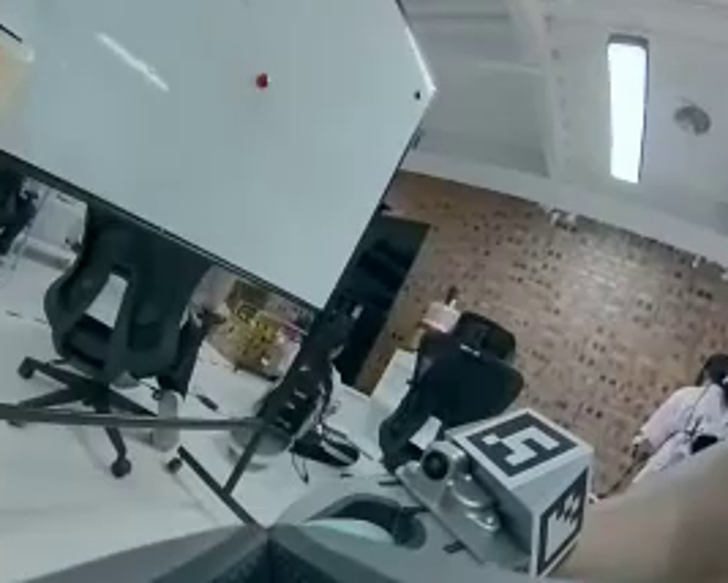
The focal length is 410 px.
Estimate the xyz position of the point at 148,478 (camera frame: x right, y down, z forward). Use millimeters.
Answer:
(-928, 842, 1541)

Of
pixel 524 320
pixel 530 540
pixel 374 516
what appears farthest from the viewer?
pixel 524 320

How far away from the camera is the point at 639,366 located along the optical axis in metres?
3.476

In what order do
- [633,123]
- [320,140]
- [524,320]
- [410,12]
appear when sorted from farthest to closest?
[524,320], [410,12], [633,123], [320,140]

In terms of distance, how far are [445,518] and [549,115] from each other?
13.101 feet

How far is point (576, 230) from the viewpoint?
4073mm

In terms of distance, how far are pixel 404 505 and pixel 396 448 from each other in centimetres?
230.5

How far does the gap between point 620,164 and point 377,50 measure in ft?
8.797

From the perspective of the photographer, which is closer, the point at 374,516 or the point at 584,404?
the point at 374,516

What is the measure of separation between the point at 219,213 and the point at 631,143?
3.080 meters

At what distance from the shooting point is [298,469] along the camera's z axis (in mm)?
2600

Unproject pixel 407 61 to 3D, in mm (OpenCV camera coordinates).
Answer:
(187, -860, 1454)

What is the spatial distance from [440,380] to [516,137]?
3185mm

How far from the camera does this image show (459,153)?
490.2 cm

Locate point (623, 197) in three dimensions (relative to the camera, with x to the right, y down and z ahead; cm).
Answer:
(264.9, -94.6, 395.6)

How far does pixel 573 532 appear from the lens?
249mm

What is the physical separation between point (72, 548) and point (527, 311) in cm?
405.2

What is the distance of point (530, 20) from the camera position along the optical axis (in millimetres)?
2542

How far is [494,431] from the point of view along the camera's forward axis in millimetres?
296

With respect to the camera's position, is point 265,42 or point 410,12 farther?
point 410,12

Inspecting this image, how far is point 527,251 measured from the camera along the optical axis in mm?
4226

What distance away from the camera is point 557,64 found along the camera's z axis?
122.73 inches

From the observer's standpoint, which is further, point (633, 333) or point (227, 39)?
point (633, 333)
